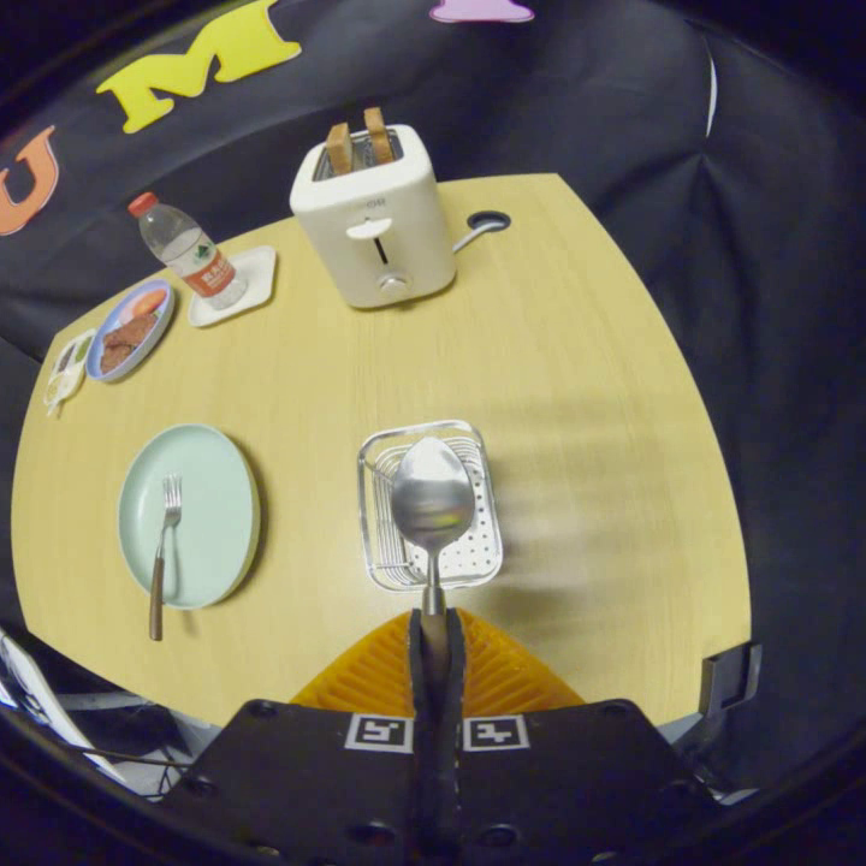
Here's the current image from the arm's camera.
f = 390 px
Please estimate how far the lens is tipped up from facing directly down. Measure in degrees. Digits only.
22
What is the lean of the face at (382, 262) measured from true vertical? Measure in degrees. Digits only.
3
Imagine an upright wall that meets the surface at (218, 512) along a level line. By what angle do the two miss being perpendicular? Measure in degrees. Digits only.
3
